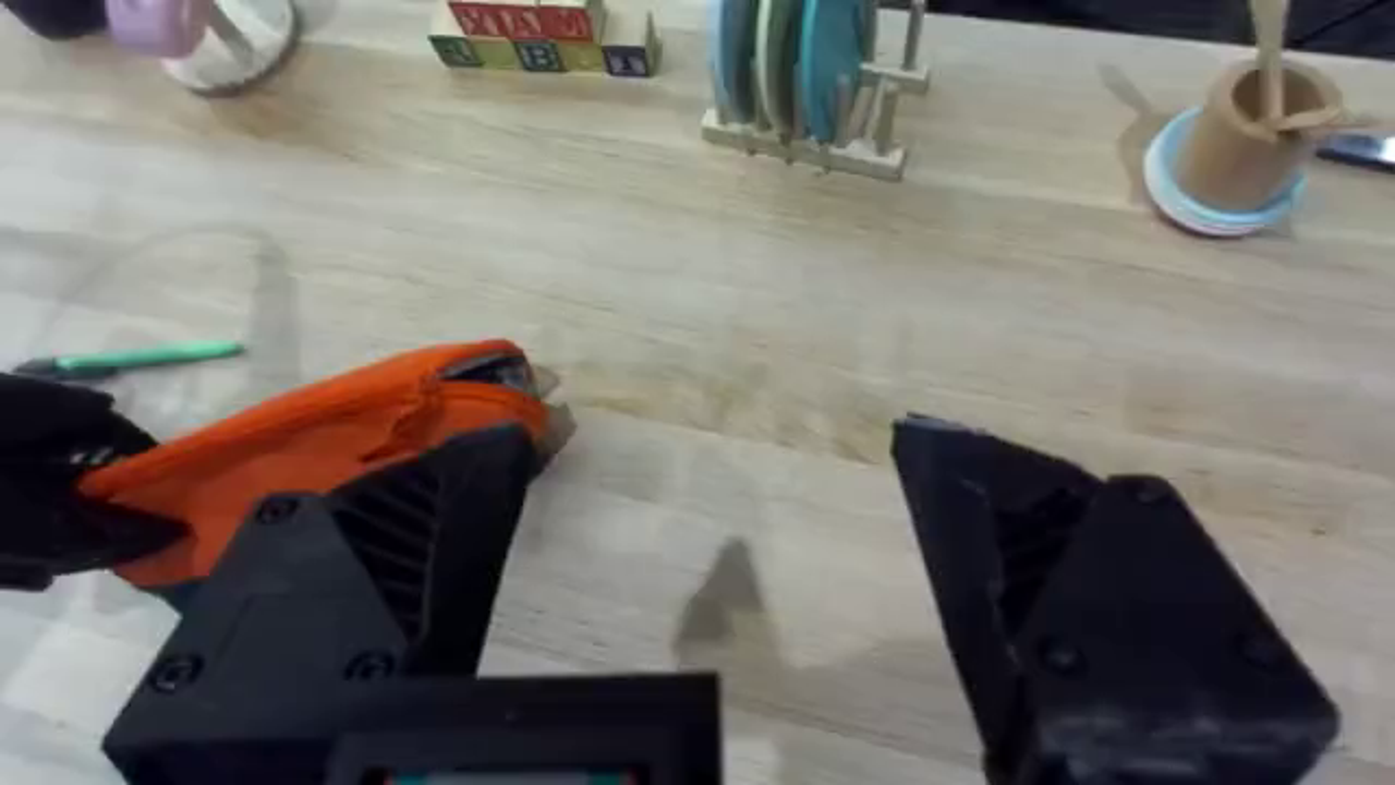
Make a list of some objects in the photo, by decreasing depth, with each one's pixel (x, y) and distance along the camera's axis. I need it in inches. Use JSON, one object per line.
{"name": "wooden letter block", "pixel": [493, 53], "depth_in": 21.2}
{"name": "wooden letter block", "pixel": [532, 55], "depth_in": 21.0}
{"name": "wooden letter block", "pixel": [447, 40], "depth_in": 20.9}
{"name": "wooden letter block", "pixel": [574, 55], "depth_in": 20.8}
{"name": "wooden letter block", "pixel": [631, 42], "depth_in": 20.1}
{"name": "green pen", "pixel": [92, 365], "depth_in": 19.5}
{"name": "wooden cup", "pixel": [1228, 160], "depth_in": 16.2}
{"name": "wooden utensil", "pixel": [1265, 42], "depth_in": 15.7}
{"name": "orange pouch", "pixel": [319, 437], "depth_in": 15.2}

